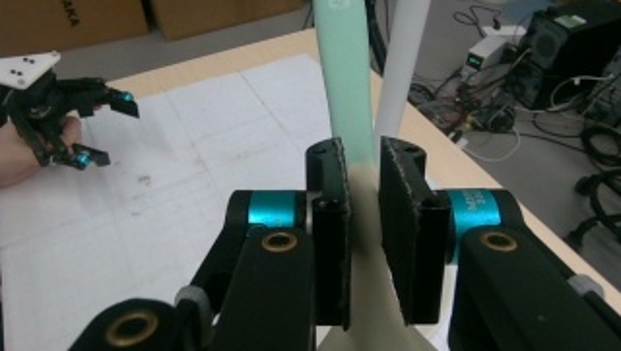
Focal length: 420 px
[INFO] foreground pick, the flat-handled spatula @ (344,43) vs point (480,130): The flat-handled spatula @ (344,43)
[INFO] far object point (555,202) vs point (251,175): Point (555,202)
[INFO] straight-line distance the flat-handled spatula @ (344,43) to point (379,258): 7.9 cm
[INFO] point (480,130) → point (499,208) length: 168.5 cm
